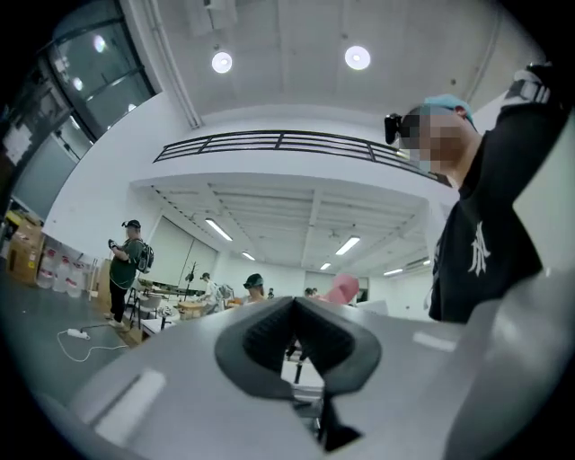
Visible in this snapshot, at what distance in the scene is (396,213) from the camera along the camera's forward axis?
2045 mm

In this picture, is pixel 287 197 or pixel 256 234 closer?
pixel 287 197

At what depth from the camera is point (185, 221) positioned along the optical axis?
3.732 m

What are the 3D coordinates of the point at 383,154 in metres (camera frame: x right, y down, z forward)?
(1.673, -1.366, 1.996)

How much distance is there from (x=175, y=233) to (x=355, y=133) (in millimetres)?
5622

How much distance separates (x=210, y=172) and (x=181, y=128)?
3196mm

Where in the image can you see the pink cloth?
[343,290]

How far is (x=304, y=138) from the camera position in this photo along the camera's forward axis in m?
2.061

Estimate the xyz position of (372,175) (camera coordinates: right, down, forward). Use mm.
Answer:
(980, -646, 1429)

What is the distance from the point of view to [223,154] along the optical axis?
5.642ft

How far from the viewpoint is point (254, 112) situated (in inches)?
110.34

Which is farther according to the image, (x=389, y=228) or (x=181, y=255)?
(x=181, y=255)

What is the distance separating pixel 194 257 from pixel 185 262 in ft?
1.483

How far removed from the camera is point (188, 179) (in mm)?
1656

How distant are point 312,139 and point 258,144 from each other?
0.928 meters

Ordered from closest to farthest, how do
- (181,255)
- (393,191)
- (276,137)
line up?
(393,191)
(276,137)
(181,255)

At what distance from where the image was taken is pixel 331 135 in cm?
210.7

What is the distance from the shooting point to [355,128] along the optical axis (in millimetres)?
2625
